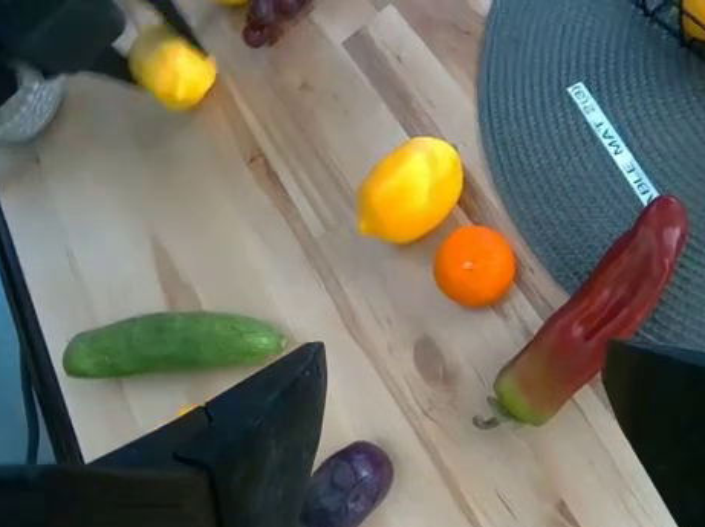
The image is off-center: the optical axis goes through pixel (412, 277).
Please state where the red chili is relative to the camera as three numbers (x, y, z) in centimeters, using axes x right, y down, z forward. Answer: 8.3, 1.7, 23.6
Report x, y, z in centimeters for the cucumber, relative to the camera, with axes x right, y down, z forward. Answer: -14.9, 4.1, 29.8
